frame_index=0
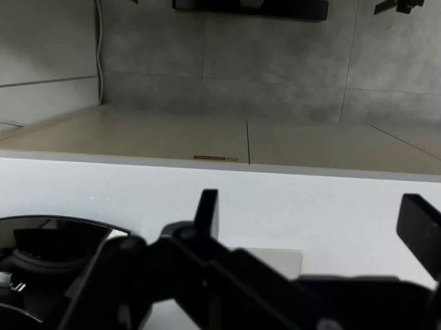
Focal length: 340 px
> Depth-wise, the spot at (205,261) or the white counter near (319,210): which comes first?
the spot at (205,261)
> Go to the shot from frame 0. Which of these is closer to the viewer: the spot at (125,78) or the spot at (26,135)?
the spot at (26,135)
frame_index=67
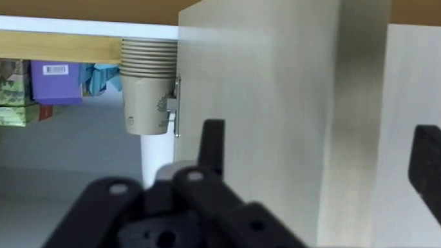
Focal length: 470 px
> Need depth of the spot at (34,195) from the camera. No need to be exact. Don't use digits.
eighty-five centimetres
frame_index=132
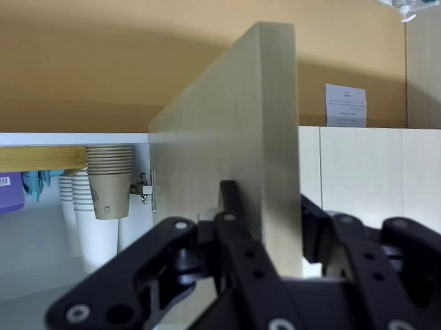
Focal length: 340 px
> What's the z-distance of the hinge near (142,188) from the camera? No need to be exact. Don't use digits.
fifty-two centimetres
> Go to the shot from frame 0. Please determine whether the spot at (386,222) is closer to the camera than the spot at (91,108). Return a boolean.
true
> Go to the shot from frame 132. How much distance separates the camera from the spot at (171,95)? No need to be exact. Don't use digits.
ninety centimetres
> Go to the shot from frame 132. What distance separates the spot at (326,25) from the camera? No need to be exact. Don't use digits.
one hundred thirty-eight centimetres
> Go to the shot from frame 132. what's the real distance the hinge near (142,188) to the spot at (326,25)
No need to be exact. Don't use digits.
one hundred eighteen centimetres
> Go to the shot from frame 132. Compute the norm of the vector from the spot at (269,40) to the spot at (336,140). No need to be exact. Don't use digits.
seventy-six centimetres
